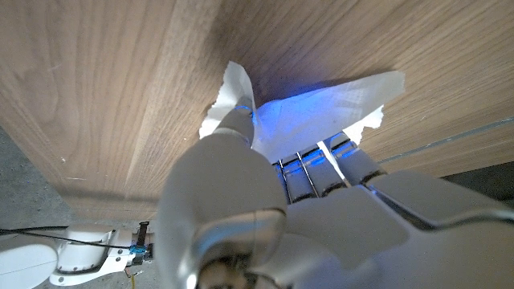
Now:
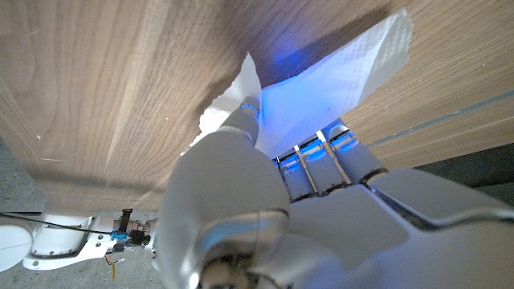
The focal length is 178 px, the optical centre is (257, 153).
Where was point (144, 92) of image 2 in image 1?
[163, 116]
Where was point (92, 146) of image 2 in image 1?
[113, 166]
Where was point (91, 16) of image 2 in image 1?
[110, 47]
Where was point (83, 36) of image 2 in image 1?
[103, 67]
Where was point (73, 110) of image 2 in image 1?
[95, 135]
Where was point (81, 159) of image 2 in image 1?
[103, 177]
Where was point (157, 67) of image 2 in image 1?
[176, 92]
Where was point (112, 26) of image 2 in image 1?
[131, 55]
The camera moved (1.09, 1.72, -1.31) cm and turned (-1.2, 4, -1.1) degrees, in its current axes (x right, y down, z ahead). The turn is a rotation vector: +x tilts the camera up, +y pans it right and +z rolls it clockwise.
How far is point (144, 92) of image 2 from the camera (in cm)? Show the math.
Same point in image 1: (163, 116)
Lens distortion: small, but non-square pixels can throw off triangulation
Depth ~ 17.7 cm
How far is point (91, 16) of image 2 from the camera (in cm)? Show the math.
Same point in image 1: (110, 47)
Lens distortion: small, but non-square pixels can throw off triangulation
Depth ~ 11.5 cm
